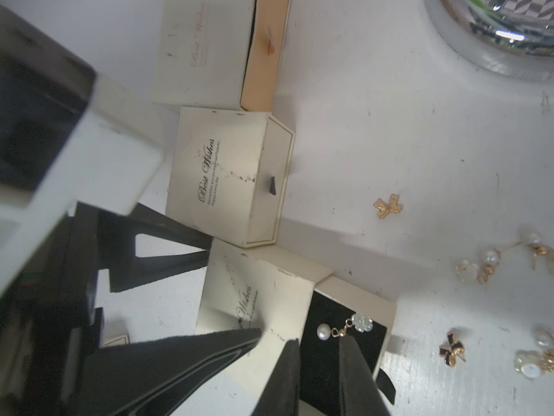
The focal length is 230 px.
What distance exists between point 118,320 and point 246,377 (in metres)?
0.193

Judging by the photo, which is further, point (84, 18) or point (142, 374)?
point (84, 18)

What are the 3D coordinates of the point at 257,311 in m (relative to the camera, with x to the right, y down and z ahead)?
(-0.011, 0.058, 0.140)

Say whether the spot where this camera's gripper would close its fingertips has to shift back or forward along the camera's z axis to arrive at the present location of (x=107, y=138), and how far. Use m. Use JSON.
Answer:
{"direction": "back", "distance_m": 0.024}

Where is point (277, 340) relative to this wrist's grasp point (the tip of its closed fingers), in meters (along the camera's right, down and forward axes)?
(-0.012, 0.018, 0.040)

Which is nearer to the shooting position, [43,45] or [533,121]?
[43,45]

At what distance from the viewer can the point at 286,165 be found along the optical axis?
0.170 m

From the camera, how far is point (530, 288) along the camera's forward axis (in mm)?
106

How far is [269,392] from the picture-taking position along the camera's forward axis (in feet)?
0.213

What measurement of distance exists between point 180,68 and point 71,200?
133 millimetres

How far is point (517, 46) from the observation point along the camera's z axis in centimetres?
10.0

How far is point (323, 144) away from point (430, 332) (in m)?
0.126

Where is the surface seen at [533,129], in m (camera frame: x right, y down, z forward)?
(0.131, -0.038, 0.108)

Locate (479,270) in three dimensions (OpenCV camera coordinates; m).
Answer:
(0.109, 0.032, 0.116)

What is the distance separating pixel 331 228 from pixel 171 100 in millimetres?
141

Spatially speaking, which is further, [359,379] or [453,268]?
[453,268]

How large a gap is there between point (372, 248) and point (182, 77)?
168 millimetres

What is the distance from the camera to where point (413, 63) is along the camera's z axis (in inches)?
5.34

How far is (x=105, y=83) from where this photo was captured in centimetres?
7.8

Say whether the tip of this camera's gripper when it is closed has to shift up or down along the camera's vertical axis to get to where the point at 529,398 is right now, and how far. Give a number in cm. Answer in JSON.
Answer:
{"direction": "down", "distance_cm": 3.7}

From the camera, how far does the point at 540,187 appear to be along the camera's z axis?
4.17 inches

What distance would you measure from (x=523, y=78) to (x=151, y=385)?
216 mm

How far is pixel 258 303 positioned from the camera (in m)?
0.139

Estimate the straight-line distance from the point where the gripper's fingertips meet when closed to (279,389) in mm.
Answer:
30

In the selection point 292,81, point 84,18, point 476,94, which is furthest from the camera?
point 84,18

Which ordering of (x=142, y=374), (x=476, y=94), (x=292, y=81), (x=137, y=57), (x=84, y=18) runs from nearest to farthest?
(x=142, y=374), (x=476, y=94), (x=292, y=81), (x=137, y=57), (x=84, y=18)

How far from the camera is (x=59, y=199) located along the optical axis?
7.1cm
